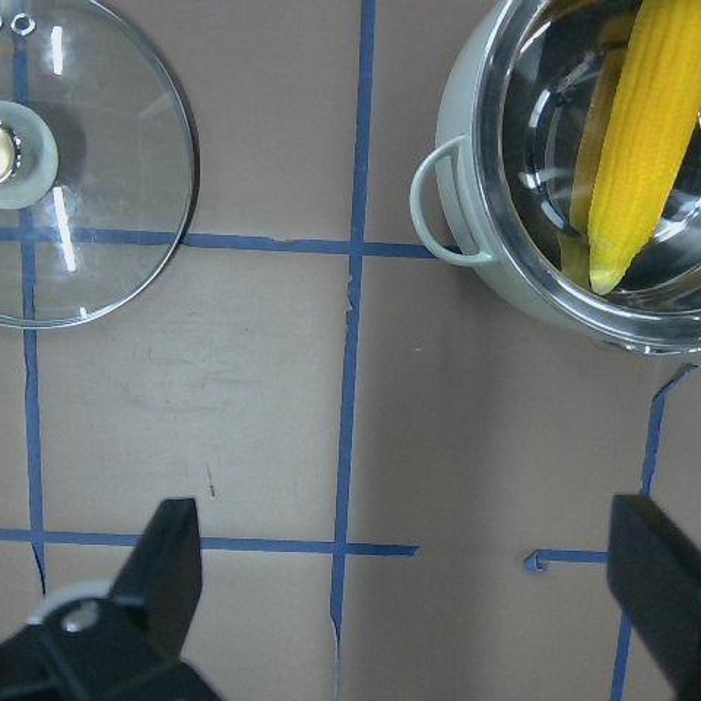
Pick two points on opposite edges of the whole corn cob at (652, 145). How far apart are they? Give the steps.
Physical span ≈ 4.8 cm
Edges: (606, 132), (684, 154)
Span in the image = √((684 - 606)² + (154 - 132)²) = 81 px
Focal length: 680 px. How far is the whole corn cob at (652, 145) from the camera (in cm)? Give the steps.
Depth = focal length × physical span / span in the image = 680 × 4.8 / 81 = 40.3 cm
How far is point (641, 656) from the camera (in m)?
0.568
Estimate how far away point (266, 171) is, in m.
0.492
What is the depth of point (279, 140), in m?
0.488
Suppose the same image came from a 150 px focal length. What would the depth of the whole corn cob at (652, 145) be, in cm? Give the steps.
Depth = focal length × physical span / span in the image = 150 × 4.8 / 81 = 8.9 cm
